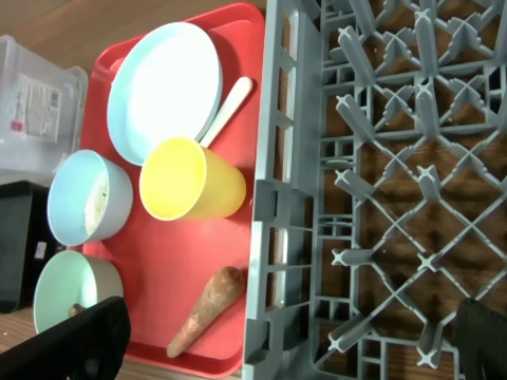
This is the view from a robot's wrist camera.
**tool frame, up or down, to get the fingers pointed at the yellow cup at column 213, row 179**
Down

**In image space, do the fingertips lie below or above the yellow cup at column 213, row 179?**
Below

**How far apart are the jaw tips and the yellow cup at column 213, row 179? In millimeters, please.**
212 mm

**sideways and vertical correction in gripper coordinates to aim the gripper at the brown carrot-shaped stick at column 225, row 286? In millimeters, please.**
Left by 63 mm, then down by 145 mm

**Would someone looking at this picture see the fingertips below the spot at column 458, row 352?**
No

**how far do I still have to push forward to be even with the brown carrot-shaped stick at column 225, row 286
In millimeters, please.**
182 mm

